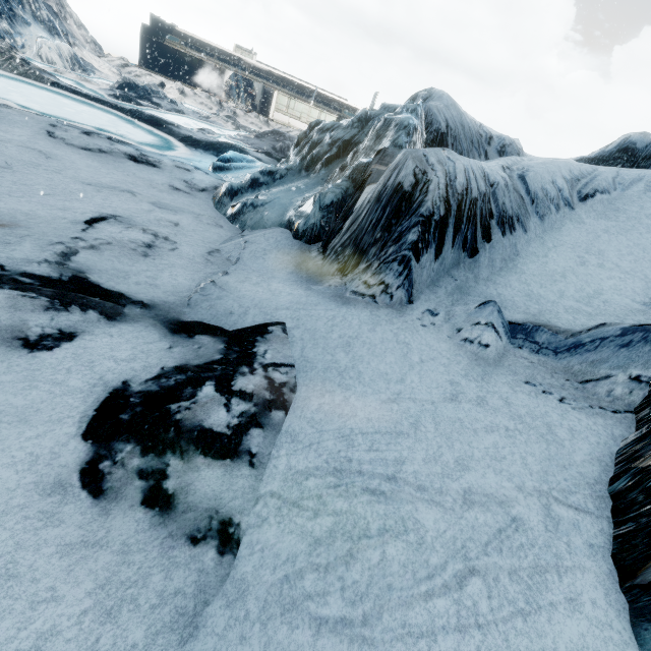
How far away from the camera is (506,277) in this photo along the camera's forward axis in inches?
223

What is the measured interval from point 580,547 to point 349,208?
239 inches

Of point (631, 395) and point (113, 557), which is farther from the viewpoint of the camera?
point (631, 395)

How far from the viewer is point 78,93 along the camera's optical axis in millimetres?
16938

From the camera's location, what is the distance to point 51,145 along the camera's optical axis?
9.28 m

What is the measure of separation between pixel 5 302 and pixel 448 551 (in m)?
4.89

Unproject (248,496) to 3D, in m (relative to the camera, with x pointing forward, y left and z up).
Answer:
(2.80, 0.66, -1.48)

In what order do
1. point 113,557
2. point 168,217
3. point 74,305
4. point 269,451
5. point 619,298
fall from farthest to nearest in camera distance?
point 168,217
point 619,298
point 74,305
point 269,451
point 113,557

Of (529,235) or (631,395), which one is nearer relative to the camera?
(631,395)

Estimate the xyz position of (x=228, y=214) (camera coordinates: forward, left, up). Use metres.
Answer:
(9.34, 2.79, 3.19)

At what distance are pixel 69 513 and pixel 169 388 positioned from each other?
124cm

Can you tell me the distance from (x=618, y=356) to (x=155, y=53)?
46.2 m

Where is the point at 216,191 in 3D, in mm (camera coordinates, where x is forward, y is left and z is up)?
(10438, 3506, 4289)

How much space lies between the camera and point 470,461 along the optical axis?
306 cm

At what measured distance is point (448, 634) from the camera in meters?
2.09

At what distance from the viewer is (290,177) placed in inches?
380

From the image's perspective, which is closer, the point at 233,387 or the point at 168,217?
the point at 233,387

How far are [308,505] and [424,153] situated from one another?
18.5ft

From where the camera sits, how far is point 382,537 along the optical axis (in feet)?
8.33

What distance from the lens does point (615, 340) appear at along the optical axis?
3.77 meters

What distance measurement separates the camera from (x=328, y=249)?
694cm

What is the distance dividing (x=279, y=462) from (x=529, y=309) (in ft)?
14.1

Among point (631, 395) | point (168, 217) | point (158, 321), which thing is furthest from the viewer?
point (168, 217)
